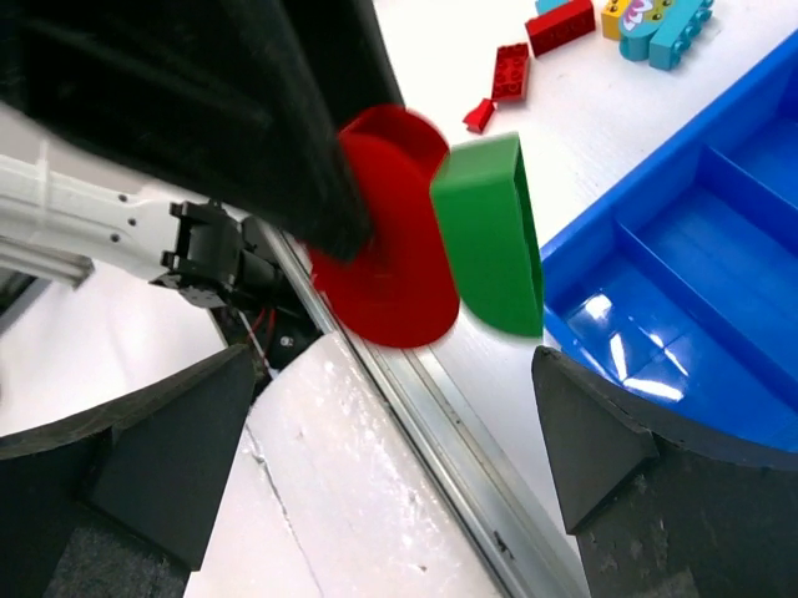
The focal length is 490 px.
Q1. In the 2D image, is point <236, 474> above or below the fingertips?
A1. Point <236, 474> appears below the fingertips in the 2D image.

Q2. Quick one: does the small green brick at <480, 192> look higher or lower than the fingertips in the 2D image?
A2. In the 2D image, the small green brick at <480, 192> appears higher than the fingertips.

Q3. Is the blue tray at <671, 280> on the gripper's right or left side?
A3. Right, judging by the image.

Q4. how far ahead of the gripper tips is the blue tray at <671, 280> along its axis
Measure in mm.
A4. About 157 mm along the axis.

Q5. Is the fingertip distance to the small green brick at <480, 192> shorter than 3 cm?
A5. no

